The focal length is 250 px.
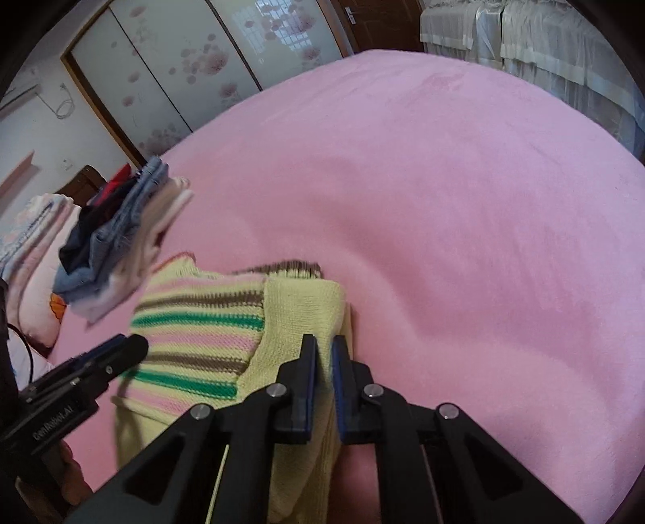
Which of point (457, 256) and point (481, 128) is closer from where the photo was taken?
point (457, 256)

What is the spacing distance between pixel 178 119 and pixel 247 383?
7.790 ft

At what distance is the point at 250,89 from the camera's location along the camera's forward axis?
4.888ft

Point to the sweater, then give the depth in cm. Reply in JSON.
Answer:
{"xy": [289, 315], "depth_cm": 12.8}

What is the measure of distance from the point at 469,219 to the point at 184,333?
19.5 centimetres

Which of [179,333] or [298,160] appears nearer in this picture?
[179,333]

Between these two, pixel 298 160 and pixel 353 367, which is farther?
pixel 298 160

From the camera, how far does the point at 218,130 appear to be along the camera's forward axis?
0.739 metres

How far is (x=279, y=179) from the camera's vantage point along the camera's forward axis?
10.94 inches

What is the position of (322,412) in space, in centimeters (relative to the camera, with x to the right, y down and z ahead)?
(-0.1, 6.0, 9.8)

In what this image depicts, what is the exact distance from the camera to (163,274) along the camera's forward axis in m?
0.158

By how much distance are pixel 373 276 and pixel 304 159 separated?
20.3cm

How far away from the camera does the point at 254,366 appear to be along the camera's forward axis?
111mm

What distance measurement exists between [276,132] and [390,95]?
221 millimetres

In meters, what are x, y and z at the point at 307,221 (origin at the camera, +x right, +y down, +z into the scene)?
(-0.014, -0.049, 0.213)

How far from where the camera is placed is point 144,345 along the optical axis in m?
0.122

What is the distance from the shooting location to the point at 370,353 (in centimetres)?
12.8

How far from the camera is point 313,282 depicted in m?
0.138

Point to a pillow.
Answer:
[40, 291]
